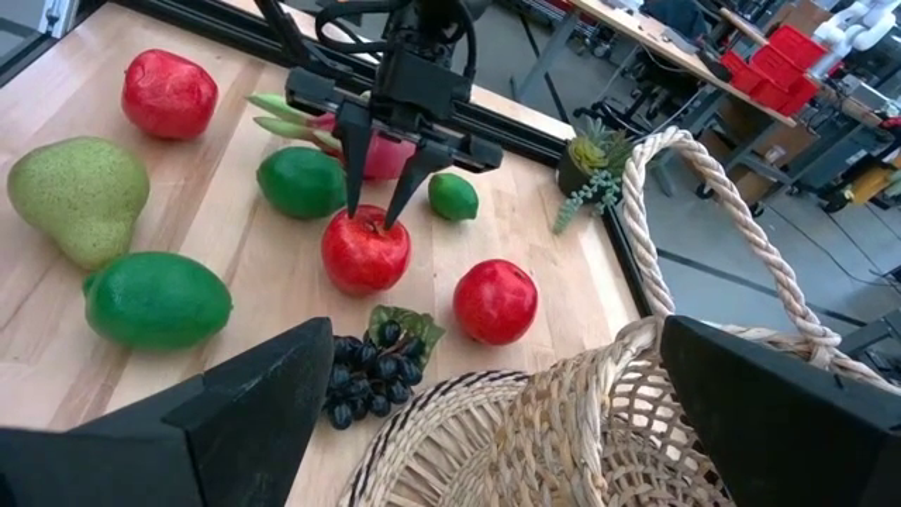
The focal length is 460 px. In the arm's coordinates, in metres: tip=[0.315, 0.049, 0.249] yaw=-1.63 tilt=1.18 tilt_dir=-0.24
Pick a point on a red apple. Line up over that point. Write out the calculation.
Red apple: pixel (363, 247)
Where the gripper would land: below the picture
Gap right in the picture: about -0.008 m
Gap up in the picture: about 0.207 m
Picture right, in the arm's axes = (cos(yaw), sin(yaw)) = (cos(-1.63), sin(-1.63)) = (-0.059, -0.998)
Picture up, in the arm's axes = (-sin(yaw), cos(yaw)) = (0.998, -0.059)
Move = gap right * picture right + gap up * picture up = -0.008 * (-0.059, -0.998) + 0.207 * (0.998, -0.059) = (0.207, -0.004) m
Goal = tip + move = (0.315, 0.049) + (0.207, -0.004) = (0.522, 0.045) m
Distance to move = sqrt(0.207^2 + (-0.004)^2) = 0.207 m
Lined up to begin with (within 0.02 m)? 0.207 >= 0.02, so no
